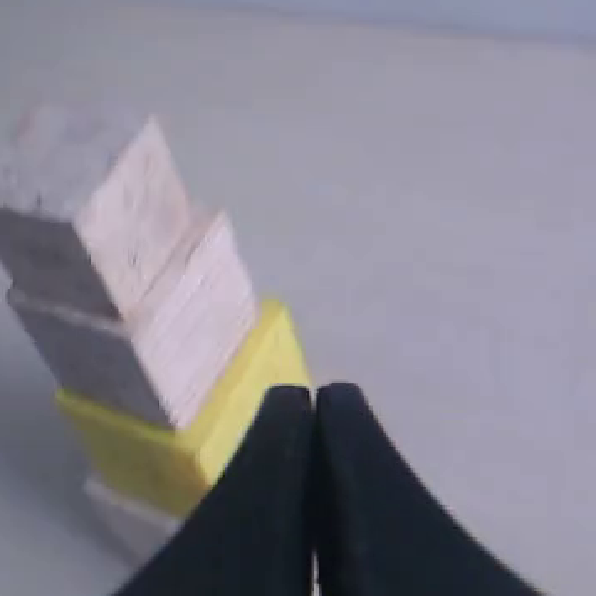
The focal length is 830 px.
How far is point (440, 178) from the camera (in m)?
0.522
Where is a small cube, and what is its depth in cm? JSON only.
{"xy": [150, 365], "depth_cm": 24.2}
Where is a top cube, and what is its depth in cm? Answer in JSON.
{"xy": [79, 205], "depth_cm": 20.6}
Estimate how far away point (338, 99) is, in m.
0.598
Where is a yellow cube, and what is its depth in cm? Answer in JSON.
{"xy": [165, 467], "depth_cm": 27.3}
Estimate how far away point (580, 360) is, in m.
0.414
